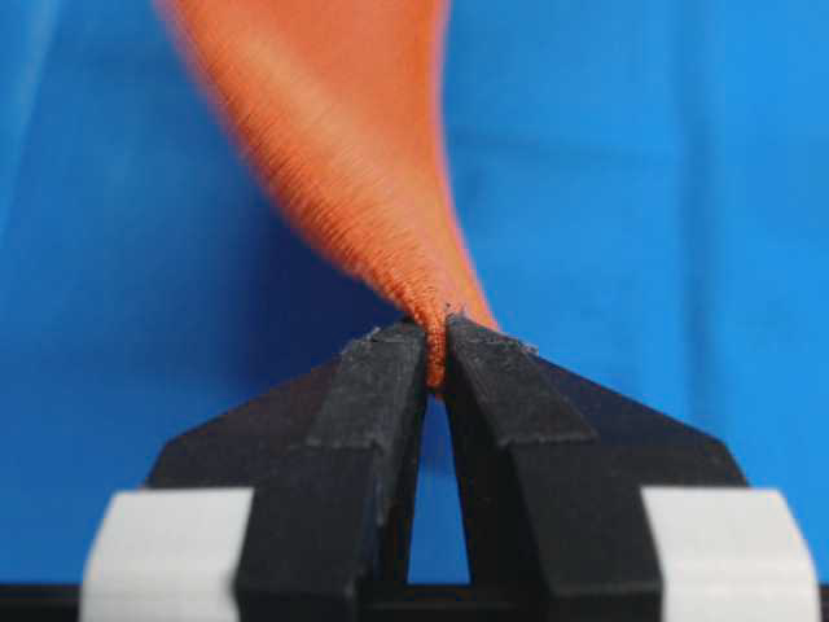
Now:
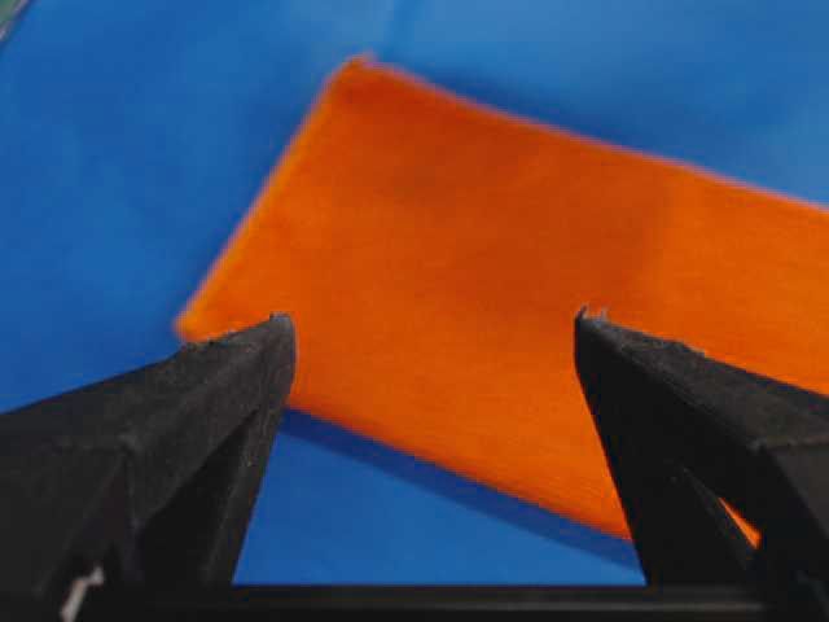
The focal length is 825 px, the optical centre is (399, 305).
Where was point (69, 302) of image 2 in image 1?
out of view
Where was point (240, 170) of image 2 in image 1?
out of view
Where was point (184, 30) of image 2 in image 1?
out of view
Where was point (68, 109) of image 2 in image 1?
out of view
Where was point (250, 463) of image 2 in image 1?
on the gripper
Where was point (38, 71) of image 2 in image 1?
out of view
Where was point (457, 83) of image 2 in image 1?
out of view
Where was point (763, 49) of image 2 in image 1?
out of view
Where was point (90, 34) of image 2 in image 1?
out of view
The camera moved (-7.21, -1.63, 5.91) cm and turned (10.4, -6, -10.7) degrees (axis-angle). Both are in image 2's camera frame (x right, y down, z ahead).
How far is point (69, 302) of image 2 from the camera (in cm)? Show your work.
Match in image 1: out of view, so can't triangulate
Depth ~ 30.5 cm
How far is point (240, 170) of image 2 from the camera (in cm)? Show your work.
Match in image 1: out of view, so can't triangulate
Depth ~ 33.4 cm
